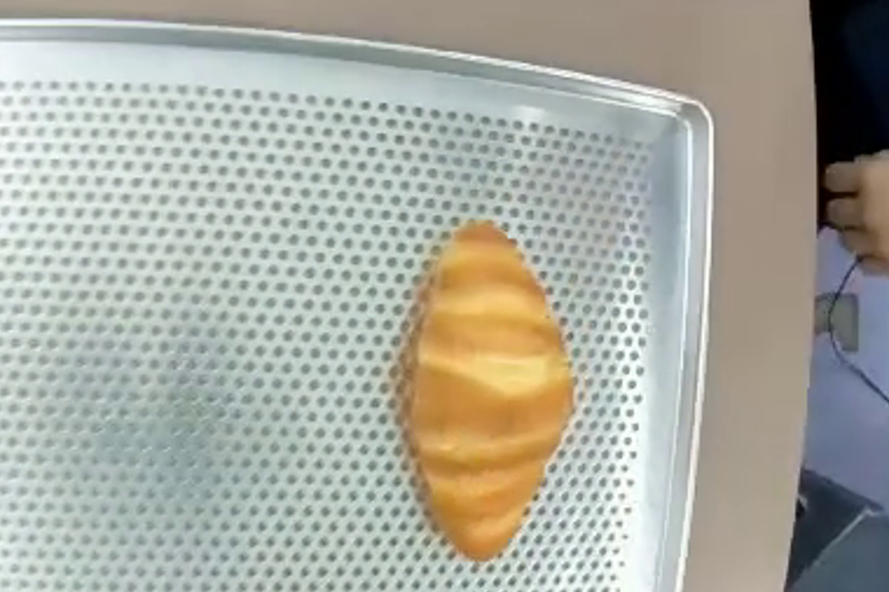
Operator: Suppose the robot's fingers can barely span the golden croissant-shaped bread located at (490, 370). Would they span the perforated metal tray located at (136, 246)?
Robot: No
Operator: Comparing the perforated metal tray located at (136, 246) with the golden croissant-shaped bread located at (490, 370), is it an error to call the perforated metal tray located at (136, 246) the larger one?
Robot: No
